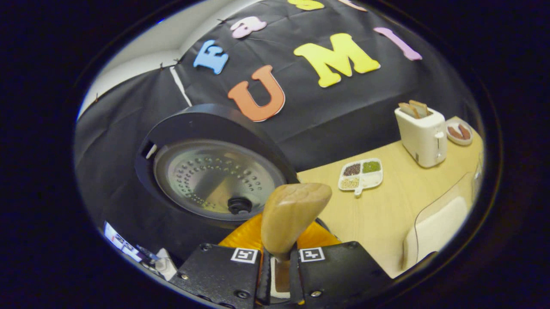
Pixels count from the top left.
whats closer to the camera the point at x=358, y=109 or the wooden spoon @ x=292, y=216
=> wooden spoon @ x=292, y=216
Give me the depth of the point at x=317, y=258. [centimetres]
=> 5.7
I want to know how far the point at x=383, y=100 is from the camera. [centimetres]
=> 46.2
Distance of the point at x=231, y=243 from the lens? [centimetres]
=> 8.2
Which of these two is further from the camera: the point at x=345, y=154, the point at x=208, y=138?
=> point at x=345, y=154
